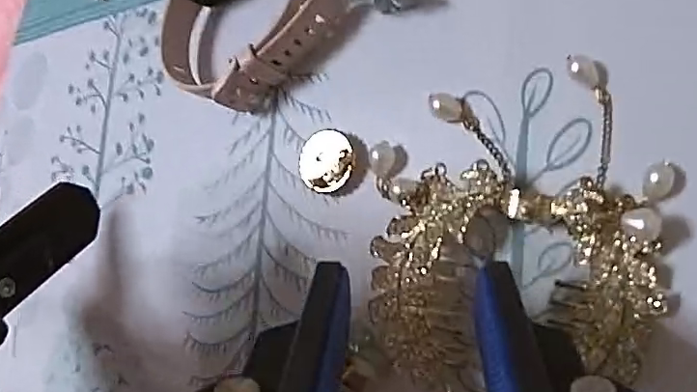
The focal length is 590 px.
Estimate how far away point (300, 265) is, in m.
0.17
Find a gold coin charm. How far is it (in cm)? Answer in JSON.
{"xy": [330, 151], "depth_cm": 17.5}
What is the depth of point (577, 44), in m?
0.15
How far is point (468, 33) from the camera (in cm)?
17.0
